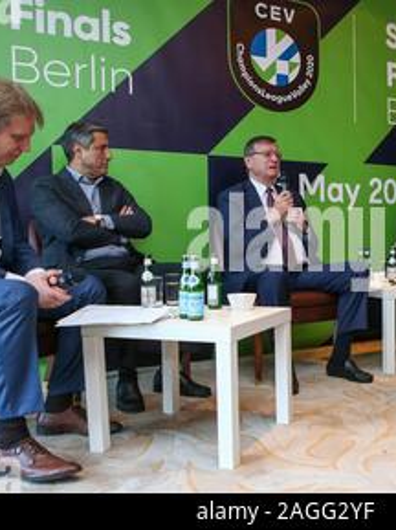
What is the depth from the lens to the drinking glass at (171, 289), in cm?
239.1
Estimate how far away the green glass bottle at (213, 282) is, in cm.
233.0
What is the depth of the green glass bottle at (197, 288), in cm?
205.5
